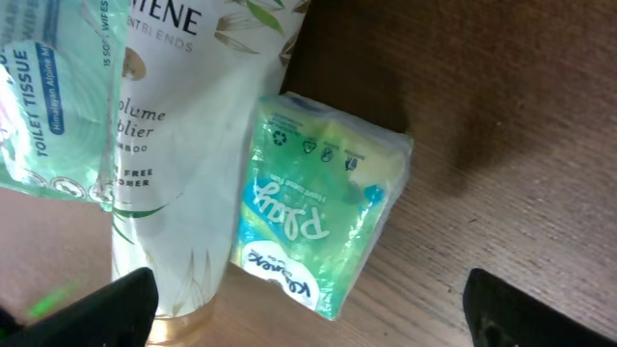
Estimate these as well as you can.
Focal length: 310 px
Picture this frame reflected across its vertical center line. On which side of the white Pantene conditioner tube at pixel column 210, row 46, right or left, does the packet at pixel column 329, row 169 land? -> left
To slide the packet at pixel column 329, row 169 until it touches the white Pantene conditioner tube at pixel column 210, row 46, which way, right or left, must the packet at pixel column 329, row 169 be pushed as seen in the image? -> left
